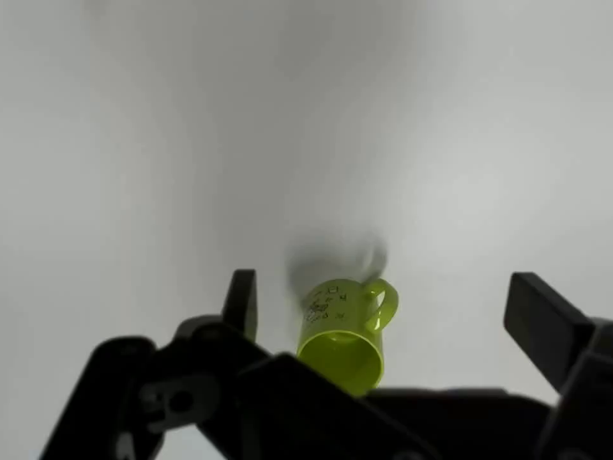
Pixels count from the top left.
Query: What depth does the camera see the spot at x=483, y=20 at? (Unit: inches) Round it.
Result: 16 inches.
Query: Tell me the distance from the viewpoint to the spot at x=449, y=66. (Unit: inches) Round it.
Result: 16 inches.
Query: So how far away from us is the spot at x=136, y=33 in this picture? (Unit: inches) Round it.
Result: 17 inches.
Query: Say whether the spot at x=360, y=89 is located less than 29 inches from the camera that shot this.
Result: Yep.
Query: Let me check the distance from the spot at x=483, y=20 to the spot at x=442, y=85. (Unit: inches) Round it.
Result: 2 inches.
